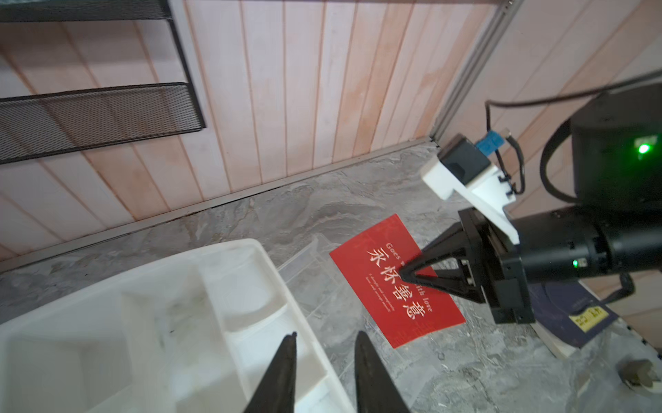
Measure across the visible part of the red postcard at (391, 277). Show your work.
Physical span ~ 12.3 cm
Edge pixels: (362, 232), (428, 333)
Span in the image = sqrt((428 - 362)**2 + (333 - 232)**2) = 121 px
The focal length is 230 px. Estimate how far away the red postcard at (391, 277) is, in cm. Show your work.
Distance from the camera = focal length * physical span / span in the image = 230 * 12.3 / 121 = 23.4 cm
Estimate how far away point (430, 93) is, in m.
0.665
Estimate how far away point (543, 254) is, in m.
0.177
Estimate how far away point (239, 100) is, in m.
0.428
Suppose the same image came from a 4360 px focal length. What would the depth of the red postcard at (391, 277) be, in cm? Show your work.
Distance from the camera = focal length * physical span / span in the image = 4360 * 12.3 / 121 = 443.2 cm
